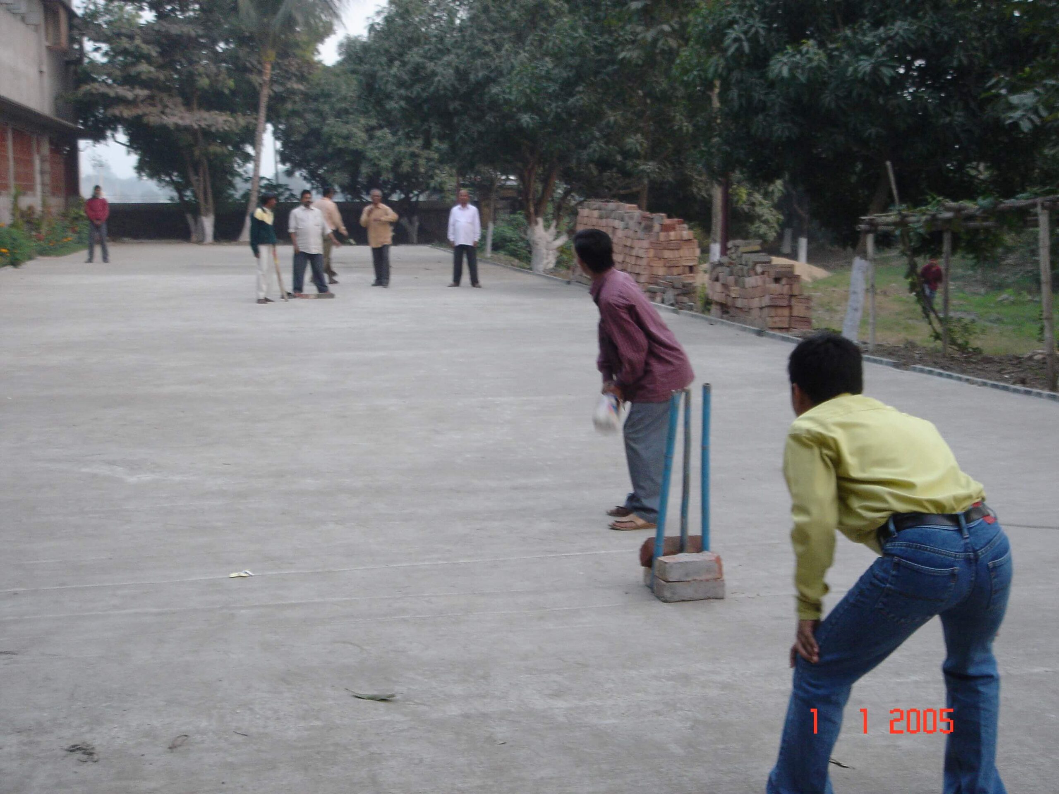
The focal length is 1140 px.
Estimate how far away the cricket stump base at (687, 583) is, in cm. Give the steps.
Edges: (640, 562), (722, 562)
Actual size ≈ 34.2 cm
Size in pixels = 722 − 640 = 82 px
Depth = focal length × actual size ÷ size in pixels = 1140 × 34.2 ÷ 82 = 475.5 cm
